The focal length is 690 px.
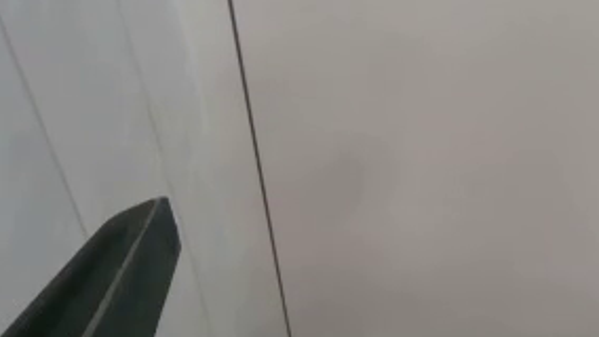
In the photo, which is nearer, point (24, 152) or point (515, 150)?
point (24, 152)

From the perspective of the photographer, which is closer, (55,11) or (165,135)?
(55,11)

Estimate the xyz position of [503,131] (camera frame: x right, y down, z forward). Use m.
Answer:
(0.149, -0.027, 0.492)

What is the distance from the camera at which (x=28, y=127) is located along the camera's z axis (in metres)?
0.246

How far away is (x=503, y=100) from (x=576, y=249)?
0.166 metres

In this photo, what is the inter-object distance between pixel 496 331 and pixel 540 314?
0.045 metres

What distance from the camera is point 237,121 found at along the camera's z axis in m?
0.496

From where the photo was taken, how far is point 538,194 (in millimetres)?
522

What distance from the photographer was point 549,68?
1.514 feet

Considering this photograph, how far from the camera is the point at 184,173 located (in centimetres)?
43.1

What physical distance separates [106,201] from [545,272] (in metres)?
0.403

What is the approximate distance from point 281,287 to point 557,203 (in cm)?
24.2

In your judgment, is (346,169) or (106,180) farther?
(346,169)

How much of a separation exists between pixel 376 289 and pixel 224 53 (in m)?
0.245

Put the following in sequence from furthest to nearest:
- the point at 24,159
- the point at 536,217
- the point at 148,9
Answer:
the point at 536,217 > the point at 148,9 > the point at 24,159

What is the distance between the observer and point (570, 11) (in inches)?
17.31

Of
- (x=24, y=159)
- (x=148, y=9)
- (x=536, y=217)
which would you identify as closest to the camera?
(x=24, y=159)

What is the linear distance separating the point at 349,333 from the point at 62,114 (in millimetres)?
417

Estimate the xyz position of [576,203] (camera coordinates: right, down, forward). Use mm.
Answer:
(221, 27, 524)

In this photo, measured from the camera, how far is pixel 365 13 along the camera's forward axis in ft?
1.473

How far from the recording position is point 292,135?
0.502 m

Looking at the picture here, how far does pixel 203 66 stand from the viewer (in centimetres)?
47.3

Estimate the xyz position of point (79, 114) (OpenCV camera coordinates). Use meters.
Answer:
(-0.086, -0.020, 0.286)
